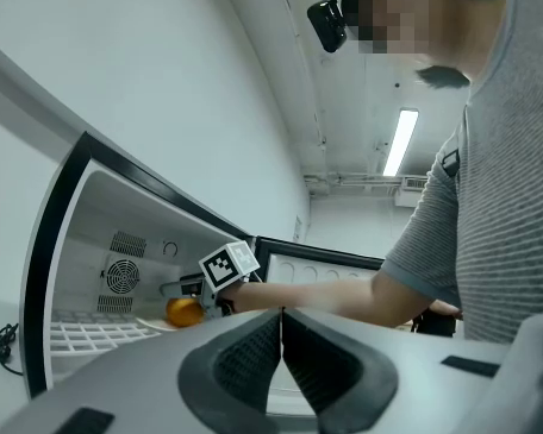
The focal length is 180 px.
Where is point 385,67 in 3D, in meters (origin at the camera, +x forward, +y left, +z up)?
(1.449, -1.260, 1.698)

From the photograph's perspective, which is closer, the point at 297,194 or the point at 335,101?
the point at 335,101

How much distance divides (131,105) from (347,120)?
2540 millimetres

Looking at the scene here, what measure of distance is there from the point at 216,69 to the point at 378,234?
3.763 m

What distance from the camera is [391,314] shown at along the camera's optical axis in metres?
0.206

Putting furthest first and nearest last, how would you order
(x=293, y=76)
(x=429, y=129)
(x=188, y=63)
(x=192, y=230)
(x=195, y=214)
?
(x=429, y=129) > (x=293, y=76) > (x=188, y=63) > (x=192, y=230) > (x=195, y=214)

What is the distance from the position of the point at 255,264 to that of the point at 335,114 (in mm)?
2606

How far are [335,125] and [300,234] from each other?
78.92 inches

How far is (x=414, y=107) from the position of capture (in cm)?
175.8

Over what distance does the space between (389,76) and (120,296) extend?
9.151ft

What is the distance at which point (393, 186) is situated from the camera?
125.13 inches

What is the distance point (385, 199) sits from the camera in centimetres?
355.7

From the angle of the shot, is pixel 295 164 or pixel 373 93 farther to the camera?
pixel 295 164

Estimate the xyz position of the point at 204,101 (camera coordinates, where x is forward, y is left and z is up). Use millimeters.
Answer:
(1038, 451, 763)

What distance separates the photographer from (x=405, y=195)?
2961 millimetres

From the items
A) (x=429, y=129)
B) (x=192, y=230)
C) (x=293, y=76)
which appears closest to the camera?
(x=192, y=230)

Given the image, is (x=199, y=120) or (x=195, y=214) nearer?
(x=195, y=214)

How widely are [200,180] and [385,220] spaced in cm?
368.4

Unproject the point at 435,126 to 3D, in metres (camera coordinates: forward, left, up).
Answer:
(1.869, -2.356, 1.321)

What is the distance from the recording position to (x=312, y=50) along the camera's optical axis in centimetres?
149.6

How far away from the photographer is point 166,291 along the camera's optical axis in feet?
1.034

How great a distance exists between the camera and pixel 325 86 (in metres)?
1.881

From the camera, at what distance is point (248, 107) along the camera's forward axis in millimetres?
1514
